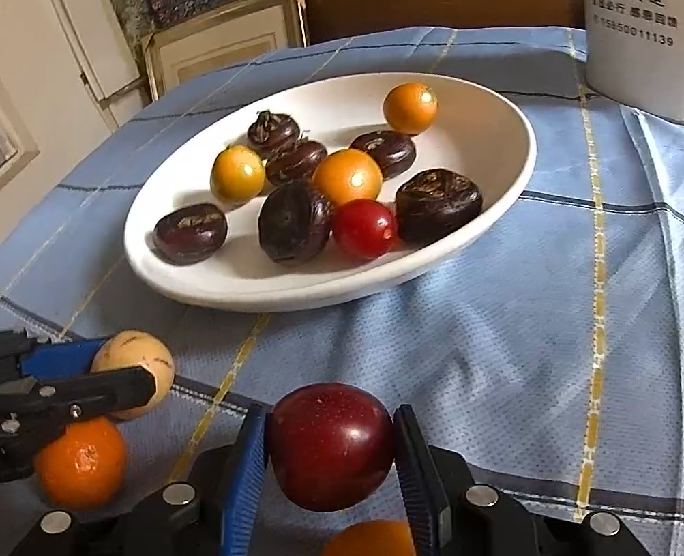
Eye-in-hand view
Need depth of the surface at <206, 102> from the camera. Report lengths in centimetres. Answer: 52 centimetres.
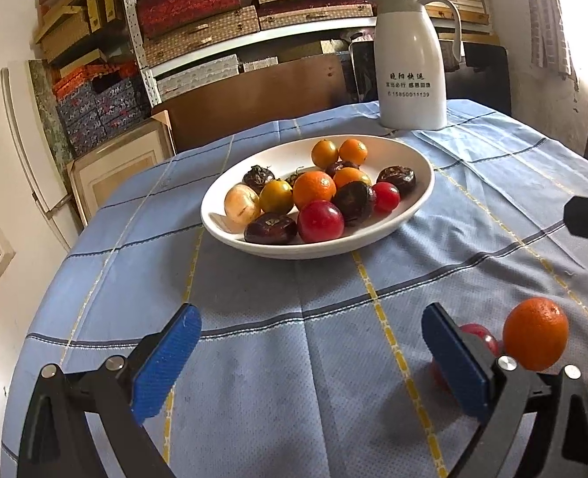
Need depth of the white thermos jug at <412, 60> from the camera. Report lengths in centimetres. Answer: 36 centimetres.
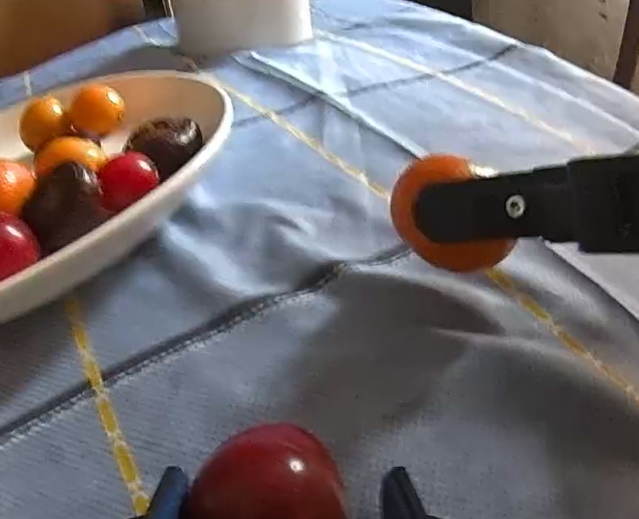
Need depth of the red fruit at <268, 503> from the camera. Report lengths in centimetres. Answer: 9 centimetres.
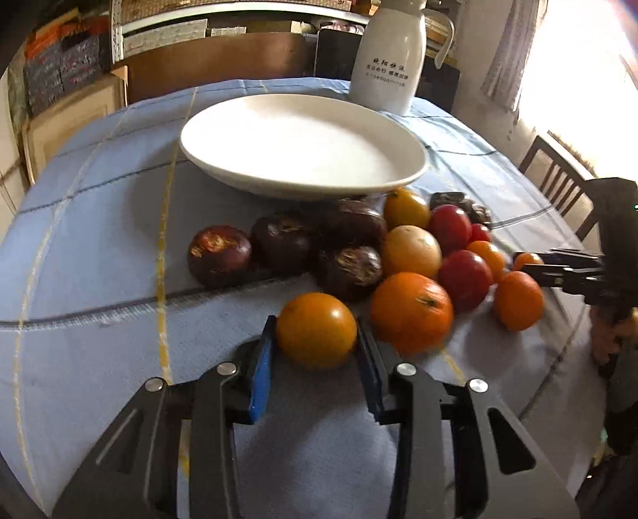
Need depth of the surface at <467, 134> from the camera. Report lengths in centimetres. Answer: 41 centimetres.
